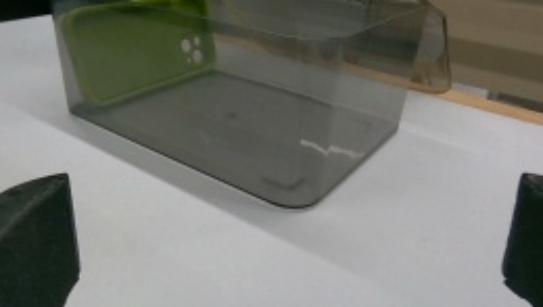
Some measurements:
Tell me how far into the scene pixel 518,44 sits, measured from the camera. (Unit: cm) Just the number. 131.6
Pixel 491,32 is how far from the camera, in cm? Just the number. 134.4
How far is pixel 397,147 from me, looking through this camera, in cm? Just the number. 34.0
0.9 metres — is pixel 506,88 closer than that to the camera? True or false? false
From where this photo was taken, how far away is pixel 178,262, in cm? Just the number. 21.4
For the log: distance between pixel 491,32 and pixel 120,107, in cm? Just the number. 131.2
